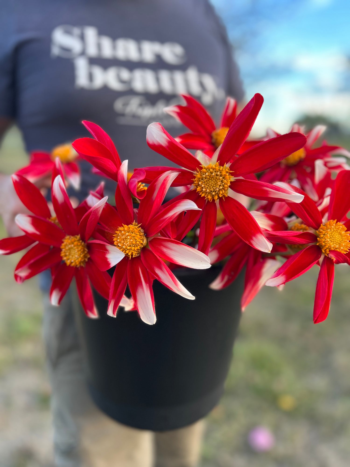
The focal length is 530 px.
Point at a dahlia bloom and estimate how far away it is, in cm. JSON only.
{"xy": [146, 243], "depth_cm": 40.9}
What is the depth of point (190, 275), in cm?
49.6
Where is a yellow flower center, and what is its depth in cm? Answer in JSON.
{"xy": [212, 181], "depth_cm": 39.7}
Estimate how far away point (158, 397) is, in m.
0.60
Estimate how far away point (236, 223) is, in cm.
39.5
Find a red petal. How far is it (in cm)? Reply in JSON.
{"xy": [267, 153], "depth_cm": 38.4}
